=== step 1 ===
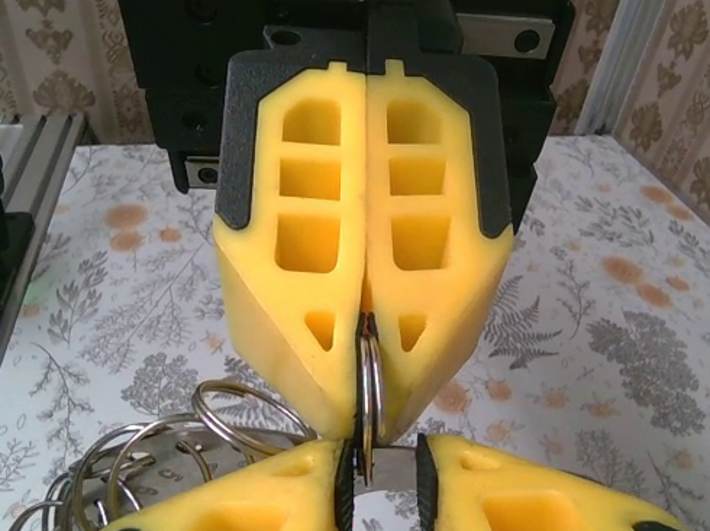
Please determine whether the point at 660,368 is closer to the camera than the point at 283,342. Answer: no
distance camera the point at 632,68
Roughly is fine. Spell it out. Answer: seventy-eight centimetres
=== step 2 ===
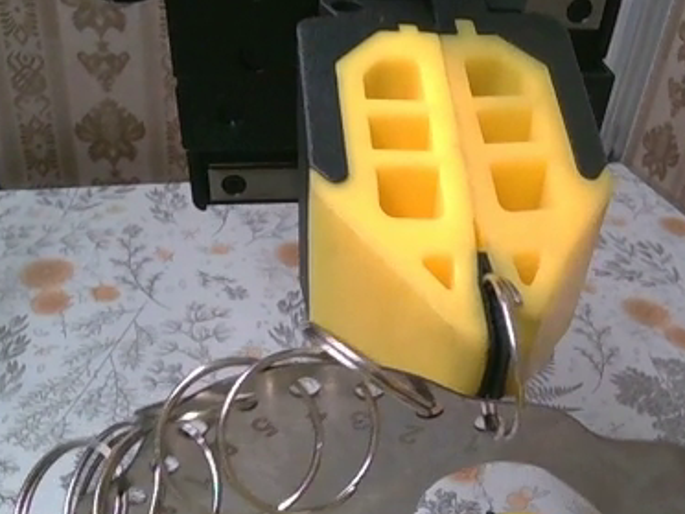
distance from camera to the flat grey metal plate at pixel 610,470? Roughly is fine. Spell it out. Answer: forty-five centimetres
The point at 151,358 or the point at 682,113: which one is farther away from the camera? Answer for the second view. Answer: the point at 682,113
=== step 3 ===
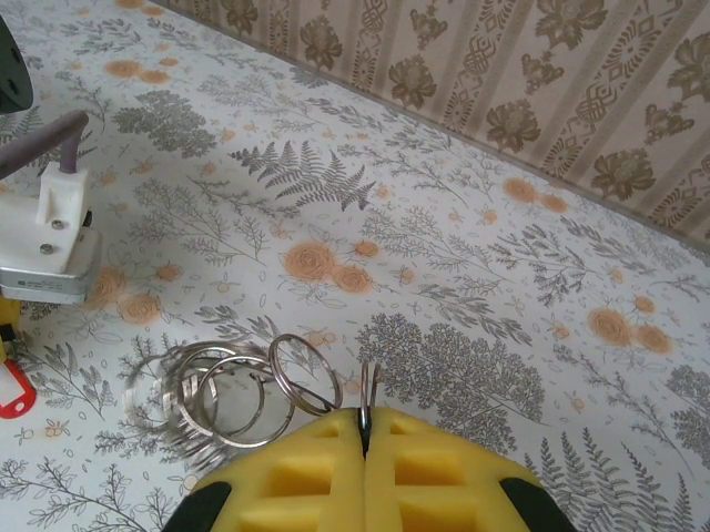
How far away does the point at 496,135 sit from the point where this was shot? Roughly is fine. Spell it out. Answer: fifty-six centimetres
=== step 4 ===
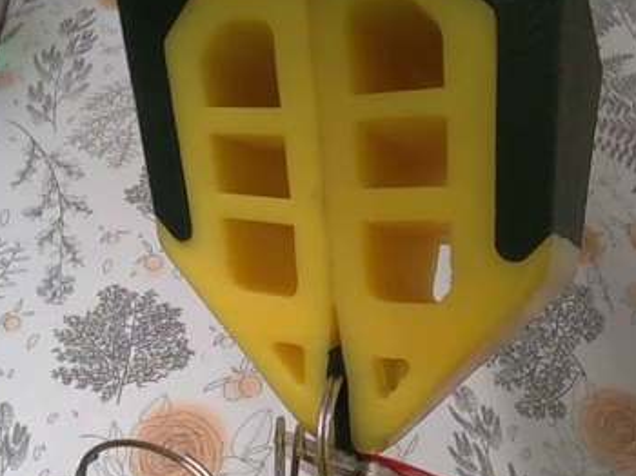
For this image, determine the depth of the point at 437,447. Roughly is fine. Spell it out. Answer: thirty centimetres
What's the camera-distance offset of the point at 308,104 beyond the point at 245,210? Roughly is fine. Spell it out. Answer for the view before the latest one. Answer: twelve centimetres
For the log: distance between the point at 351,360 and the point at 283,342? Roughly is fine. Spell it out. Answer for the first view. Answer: one centimetre
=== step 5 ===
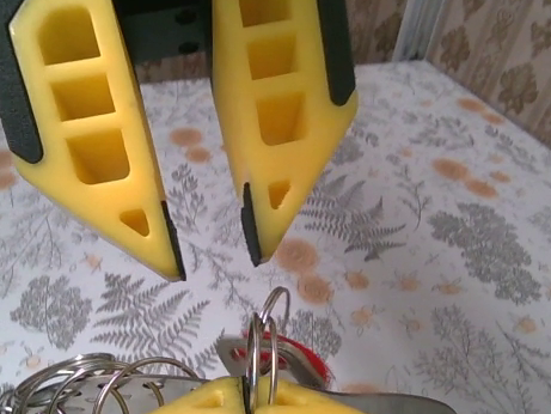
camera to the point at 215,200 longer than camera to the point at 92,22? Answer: yes
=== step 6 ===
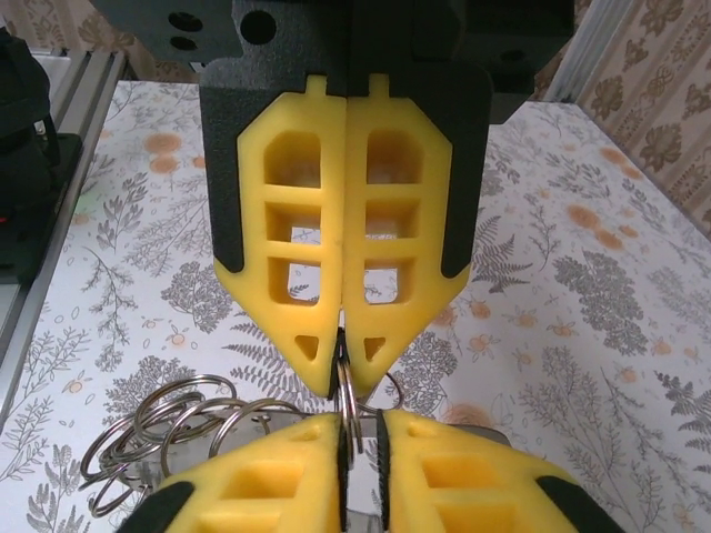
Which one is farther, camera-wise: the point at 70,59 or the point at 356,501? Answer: the point at 70,59
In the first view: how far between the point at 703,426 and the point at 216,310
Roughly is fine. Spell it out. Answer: thirty-nine centimetres
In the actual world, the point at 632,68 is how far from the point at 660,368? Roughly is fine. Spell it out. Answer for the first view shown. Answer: fifty-one centimetres
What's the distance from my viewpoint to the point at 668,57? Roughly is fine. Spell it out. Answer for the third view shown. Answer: forty-two centimetres
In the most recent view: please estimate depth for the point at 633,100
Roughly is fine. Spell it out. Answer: sixty-seven centimetres
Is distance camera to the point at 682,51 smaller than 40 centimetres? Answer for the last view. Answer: no
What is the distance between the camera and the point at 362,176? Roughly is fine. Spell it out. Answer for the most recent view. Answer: eight centimetres
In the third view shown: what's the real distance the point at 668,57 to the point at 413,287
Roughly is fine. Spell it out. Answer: thirty-four centimetres
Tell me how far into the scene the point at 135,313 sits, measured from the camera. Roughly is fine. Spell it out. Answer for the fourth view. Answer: thirty-three centimetres
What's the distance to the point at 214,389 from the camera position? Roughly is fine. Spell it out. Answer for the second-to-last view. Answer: eight centimetres
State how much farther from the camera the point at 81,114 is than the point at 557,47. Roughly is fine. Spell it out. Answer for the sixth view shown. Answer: forty centimetres
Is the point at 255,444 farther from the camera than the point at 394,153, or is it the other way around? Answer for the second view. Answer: the point at 255,444
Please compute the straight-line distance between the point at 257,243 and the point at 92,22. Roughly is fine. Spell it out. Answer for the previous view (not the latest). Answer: six centimetres
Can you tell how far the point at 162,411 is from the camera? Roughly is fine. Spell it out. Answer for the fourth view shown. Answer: thirty centimetres
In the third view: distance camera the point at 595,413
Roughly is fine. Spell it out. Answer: thirty-four centimetres
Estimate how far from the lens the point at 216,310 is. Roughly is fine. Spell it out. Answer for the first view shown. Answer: forty-eight centimetres
